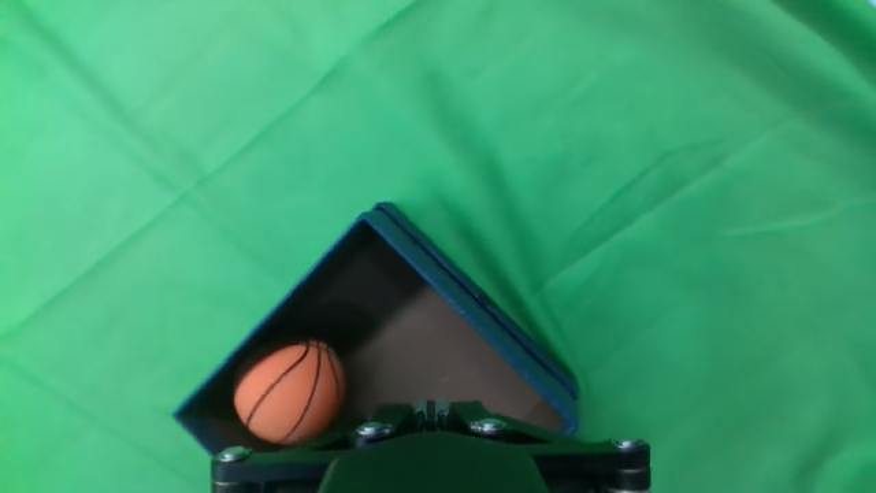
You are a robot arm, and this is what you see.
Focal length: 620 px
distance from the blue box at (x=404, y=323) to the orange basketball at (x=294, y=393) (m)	0.080
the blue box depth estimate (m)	0.375
